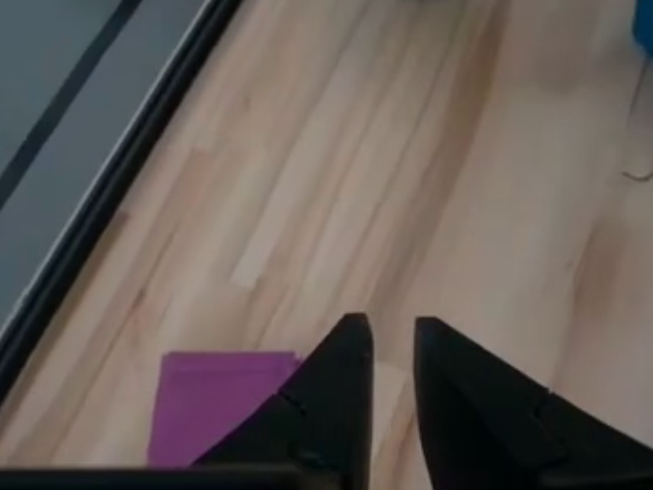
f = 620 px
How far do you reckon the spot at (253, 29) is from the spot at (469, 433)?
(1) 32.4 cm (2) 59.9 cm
2
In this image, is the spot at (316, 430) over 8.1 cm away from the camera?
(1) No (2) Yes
1
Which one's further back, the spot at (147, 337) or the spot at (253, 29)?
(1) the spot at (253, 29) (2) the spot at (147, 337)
1
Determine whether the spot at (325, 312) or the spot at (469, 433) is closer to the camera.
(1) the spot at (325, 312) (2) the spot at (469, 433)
2
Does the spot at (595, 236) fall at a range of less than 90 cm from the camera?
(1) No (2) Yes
2
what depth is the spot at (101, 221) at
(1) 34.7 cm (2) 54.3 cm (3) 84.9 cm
2
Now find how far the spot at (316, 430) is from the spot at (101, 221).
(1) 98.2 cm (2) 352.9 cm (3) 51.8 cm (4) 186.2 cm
3
